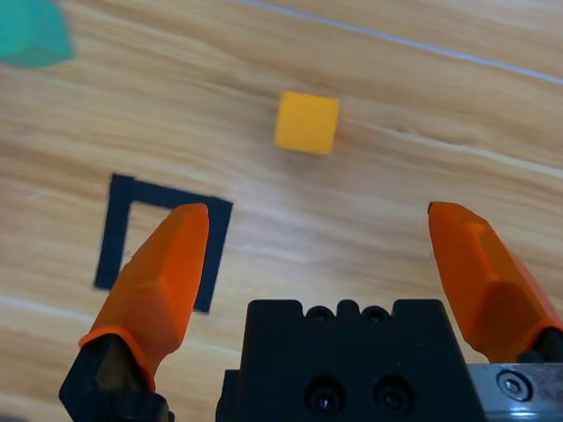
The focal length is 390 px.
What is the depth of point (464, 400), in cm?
6.3
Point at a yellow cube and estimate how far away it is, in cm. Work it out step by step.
Pixel: (306, 123)
Edges: (277, 118), (336, 127)
Apparent size = √((336 - 277)² + (127 - 118)²) = 60 px
Actual size ≈ 4.1 cm
Depth = focal length · actual size / apparent size = 390 · 4.1 / 60 = 26.6 cm
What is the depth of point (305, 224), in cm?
31.7
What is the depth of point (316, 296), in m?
0.327
